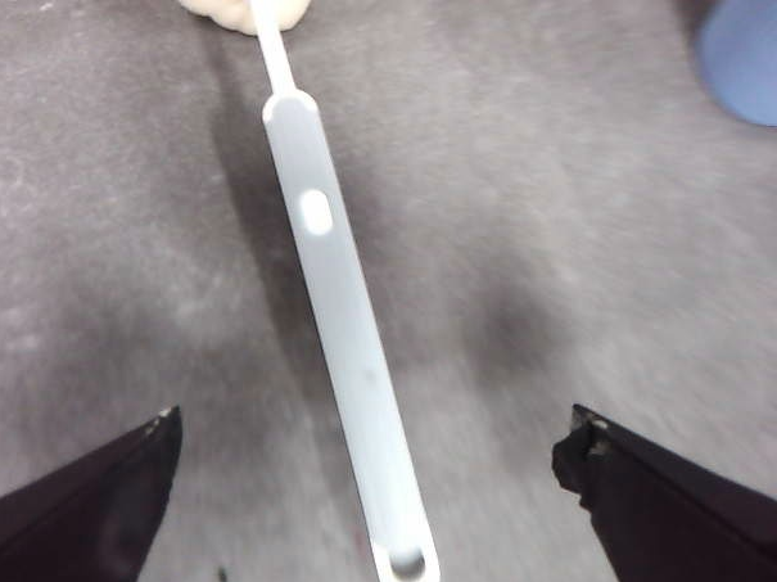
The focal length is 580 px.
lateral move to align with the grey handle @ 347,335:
left: 0.009 m
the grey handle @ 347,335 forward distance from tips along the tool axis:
0.057 m
